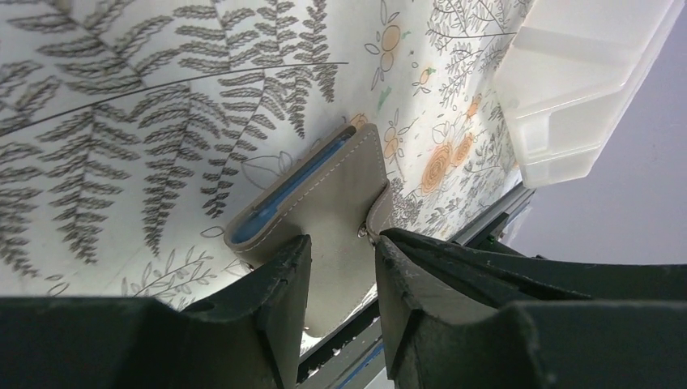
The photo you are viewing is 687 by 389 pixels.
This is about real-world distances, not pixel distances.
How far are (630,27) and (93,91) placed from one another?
0.278 m

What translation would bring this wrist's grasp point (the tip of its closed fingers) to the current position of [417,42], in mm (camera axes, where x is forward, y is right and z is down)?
(19, 37, -94)

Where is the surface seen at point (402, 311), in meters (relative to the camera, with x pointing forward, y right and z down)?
(0.073, 0.012, 0.024)

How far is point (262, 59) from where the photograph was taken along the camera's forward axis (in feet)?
0.359

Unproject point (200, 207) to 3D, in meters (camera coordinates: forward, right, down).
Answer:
(0.117, -0.049, 0.003)

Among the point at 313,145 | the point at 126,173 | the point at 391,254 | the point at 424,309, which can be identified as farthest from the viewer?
the point at 313,145

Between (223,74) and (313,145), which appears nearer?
(223,74)

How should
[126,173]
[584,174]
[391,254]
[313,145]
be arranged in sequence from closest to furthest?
[126,173], [391,254], [313,145], [584,174]

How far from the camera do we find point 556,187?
27.02 inches

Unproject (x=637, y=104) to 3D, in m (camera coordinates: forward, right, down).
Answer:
(0.561, 0.477, -0.152)

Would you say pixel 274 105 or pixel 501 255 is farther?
pixel 501 255

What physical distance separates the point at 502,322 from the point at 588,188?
75.6cm

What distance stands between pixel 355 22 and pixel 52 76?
98mm

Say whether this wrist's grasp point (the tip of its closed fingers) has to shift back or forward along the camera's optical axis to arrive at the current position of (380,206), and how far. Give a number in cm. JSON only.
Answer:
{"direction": "forward", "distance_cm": 3.2}

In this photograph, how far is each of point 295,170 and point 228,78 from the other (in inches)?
1.87

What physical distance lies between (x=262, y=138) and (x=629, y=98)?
0.353 metres

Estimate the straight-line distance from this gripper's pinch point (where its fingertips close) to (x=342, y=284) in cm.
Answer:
5.7

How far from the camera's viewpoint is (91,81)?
79 millimetres

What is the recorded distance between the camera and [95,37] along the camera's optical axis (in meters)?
0.076

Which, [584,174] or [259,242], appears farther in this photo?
[584,174]

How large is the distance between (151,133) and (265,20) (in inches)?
1.85

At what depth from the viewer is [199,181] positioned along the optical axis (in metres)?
0.112

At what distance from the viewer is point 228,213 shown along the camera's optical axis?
12.8 cm

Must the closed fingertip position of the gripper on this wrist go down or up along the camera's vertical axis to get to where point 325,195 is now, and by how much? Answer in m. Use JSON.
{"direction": "up", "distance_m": 0.020}

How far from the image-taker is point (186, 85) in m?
0.095

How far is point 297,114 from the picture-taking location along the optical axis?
13.1cm

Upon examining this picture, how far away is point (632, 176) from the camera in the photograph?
597mm
